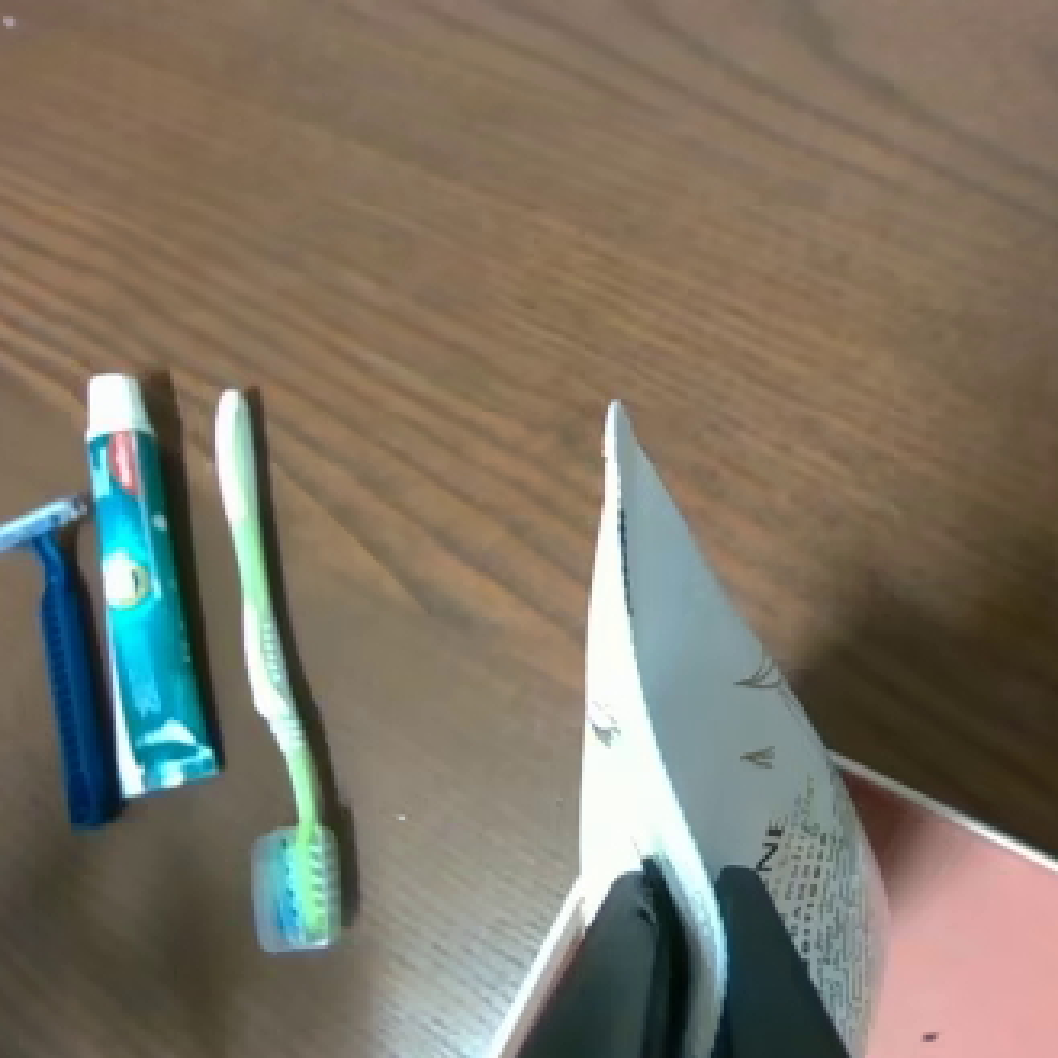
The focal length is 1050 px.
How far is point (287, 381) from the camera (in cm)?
36.9
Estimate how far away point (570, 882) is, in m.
0.31
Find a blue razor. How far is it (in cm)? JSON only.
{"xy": [27, 532], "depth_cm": 36.7}
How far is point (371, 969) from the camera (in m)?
0.32
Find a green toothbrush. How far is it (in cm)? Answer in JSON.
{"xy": [297, 902], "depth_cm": 31.0}
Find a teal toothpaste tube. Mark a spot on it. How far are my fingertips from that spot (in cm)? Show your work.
Where the fingertips would meet: pixel (676, 957), depth ≈ 9.5 cm
Teal toothpaste tube: pixel (155, 696), depth ≈ 33.9 cm
Ahead = object depth - fingertip depth = 33.9 - 9.5 = 24.4 cm
Right of the fingertips ≈ -17.0 cm
Down from the fingertips ≈ 0.5 cm
Distance = √(ahead² + right² + down²) = √(24.4² + (-17.0)² + 0.5²) = 29.7 cm
